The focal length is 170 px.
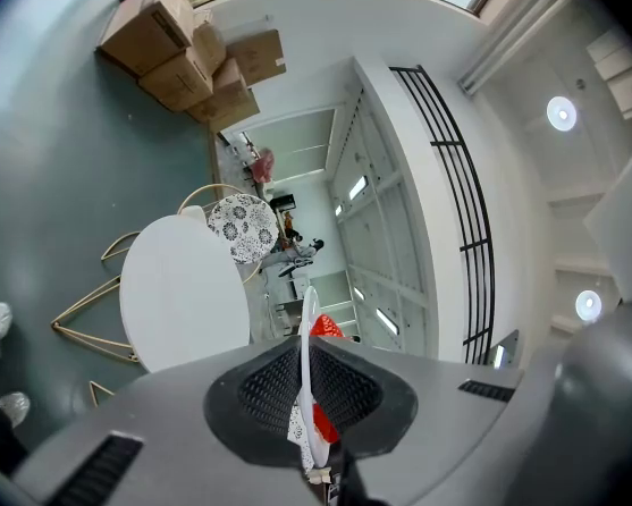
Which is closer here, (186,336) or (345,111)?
(186,336)

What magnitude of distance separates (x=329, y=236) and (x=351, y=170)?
7.445 ft

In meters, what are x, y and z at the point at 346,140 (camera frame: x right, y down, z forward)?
(0.812, -2.857, 3.882)

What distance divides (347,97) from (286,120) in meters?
1.312

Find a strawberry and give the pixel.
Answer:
(326, 327)

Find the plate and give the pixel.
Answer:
[308,362]

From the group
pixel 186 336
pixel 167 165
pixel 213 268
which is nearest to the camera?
pixel 186 336

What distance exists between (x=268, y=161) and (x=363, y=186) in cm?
257.0

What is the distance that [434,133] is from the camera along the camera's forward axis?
189.3cm

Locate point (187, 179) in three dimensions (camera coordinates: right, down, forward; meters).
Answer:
(-1.250, -0.731, 1.351)

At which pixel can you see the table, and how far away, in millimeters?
[183,294], 334 millimeters

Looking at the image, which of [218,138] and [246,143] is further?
[246,143]

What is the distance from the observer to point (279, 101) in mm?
2385

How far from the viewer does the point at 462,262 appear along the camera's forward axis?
1990 mm

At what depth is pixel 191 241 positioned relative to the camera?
0.404m

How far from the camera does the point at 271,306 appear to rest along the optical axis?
3.689 meters

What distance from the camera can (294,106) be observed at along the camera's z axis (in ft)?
8.515

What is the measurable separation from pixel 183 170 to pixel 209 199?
48.0 centimetres

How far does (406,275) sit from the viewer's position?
2.948 metres

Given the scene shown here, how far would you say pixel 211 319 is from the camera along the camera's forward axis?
415 mm
